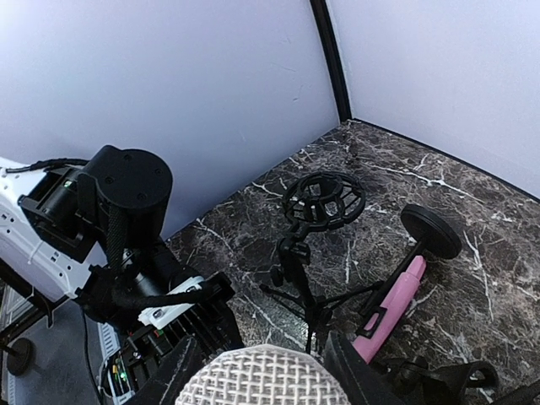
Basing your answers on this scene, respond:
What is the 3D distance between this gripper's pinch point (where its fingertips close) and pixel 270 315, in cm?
36.7

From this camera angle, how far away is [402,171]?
1.875ft

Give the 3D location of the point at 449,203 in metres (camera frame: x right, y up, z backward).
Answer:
(0.354, -0.001, -0.469)

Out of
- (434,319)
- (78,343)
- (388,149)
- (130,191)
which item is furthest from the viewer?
(388,149)

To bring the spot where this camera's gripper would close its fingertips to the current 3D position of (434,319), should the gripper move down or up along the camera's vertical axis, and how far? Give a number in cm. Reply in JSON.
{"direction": "down", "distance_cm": 11.4}

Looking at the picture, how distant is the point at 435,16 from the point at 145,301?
63.0 centimetres

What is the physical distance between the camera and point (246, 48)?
0.604 m

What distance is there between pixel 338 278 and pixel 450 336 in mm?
201

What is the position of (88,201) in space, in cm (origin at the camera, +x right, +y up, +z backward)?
(-13.6, 0.1, -19.8)

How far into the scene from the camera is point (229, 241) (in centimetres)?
58.7

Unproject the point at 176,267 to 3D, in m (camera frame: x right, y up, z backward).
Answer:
(-0.074, -0.056, -0.238)

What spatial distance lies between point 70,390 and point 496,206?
0.905 m

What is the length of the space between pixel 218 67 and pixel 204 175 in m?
0.260

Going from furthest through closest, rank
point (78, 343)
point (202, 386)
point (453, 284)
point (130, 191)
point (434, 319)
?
point (78, 343) → point (453, 284) → point (434, 319) → point (130, 191) → point (202, 386)

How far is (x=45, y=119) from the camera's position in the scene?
0.444 metres

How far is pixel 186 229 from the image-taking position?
0.662m

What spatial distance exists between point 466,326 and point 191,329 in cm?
38.1

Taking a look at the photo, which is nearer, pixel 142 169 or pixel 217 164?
pixel 142 169

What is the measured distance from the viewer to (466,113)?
0.479 metres

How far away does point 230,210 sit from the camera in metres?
0.657

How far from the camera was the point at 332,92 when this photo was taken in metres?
0.787

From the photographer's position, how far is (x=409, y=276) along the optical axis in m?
0.345

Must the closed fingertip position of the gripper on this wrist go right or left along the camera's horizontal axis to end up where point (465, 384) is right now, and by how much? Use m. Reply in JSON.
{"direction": "right", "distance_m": 0.128}

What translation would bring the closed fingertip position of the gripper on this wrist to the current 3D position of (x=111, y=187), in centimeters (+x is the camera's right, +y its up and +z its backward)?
(-10.3, 6.2, -8.5)

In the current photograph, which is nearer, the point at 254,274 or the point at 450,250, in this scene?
the point at 450,250

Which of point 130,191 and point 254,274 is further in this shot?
point 254,274

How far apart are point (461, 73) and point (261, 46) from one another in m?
0.451
